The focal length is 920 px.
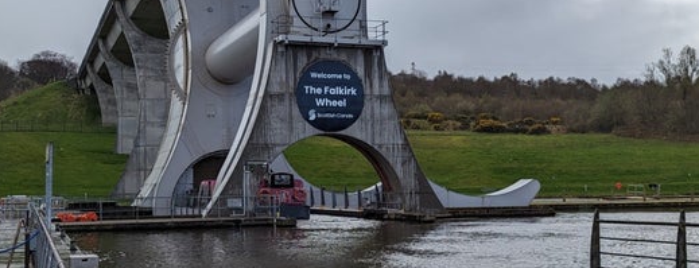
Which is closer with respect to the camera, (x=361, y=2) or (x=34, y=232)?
(x=34, y=232)

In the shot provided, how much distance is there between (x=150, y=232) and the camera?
3164 cm

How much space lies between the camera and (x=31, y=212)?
21.2 metres

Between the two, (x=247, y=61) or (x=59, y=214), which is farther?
(x=247, y=61)

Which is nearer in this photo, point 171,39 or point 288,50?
point 288,50

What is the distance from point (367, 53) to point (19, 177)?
39547mm

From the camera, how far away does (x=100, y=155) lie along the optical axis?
7917 cm

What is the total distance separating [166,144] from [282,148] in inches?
591

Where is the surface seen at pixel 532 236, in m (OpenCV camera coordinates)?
(5.52, 3.08, 27.69)

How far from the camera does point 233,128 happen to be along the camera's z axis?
155ft

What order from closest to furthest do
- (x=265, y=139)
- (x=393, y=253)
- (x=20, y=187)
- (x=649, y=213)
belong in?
(x=393, y=253) → (x=265, y=139) → (x=649, y=213) → (x=20, y=187)

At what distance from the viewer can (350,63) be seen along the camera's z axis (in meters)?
37.6

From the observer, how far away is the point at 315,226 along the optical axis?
110 feet

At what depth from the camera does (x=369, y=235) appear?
2900 centimetres

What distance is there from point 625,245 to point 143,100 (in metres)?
40.7

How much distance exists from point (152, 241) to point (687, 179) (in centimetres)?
5383

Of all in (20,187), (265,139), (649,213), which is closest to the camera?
(265,139)

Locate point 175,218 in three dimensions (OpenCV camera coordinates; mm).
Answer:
(-6525, 3186, 34313)

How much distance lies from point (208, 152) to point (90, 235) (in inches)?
662

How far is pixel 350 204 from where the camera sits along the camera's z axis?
50.3 metres

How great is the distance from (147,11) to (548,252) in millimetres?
42489

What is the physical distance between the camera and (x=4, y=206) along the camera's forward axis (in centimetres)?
4067

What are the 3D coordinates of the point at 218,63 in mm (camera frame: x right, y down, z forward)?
(-6410, -3436, 44803)
